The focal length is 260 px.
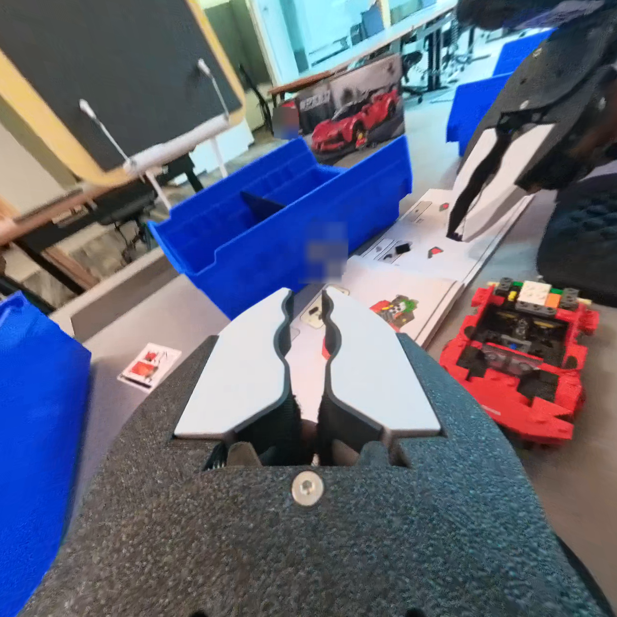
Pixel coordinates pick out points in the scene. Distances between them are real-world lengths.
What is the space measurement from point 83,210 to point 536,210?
1997 mm

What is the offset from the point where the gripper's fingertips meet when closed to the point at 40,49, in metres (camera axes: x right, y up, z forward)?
(-0.363, 0.343, 0.207)

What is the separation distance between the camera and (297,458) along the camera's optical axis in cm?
18.1

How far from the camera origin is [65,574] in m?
0.043

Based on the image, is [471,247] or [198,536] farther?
[471,247]

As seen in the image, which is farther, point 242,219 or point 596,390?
point 242,219

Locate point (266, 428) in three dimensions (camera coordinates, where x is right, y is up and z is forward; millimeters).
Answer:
(-11, -32, 69)

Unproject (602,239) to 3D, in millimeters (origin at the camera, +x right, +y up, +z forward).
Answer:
(242, 56, 213)

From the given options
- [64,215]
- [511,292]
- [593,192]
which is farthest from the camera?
[64,215]

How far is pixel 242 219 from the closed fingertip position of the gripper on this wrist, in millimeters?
332

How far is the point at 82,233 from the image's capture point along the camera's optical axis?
3739 millimetres

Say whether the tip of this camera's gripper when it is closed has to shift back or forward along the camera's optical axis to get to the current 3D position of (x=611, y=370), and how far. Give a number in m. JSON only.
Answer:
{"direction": "forward", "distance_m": 0.020}

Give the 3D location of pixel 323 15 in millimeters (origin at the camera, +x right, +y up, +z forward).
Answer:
(239, 4693, 4143)

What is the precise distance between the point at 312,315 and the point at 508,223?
0.785 ft

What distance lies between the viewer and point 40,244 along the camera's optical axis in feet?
4.252

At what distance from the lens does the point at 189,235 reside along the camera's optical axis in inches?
15.59

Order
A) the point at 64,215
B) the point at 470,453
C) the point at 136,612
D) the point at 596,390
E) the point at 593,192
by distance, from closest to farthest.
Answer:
the point at 136,612, the point at 470,453, the point at 596,390, the point at 593,192, the point at 64,215

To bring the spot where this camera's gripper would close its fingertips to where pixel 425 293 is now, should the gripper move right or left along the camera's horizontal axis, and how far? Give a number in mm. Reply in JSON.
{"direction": "right", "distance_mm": 111}

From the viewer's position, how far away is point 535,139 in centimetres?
19.1

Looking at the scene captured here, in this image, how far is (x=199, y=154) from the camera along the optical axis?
13.209ft

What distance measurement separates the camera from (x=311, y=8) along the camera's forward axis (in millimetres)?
4079

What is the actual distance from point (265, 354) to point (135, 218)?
2720 millimetres

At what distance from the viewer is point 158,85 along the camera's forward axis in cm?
43.0

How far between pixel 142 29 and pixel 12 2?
0.149 metres

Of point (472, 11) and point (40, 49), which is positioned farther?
point (40, 49)

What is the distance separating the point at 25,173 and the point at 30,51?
4.783 m

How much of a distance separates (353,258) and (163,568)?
1.004ft
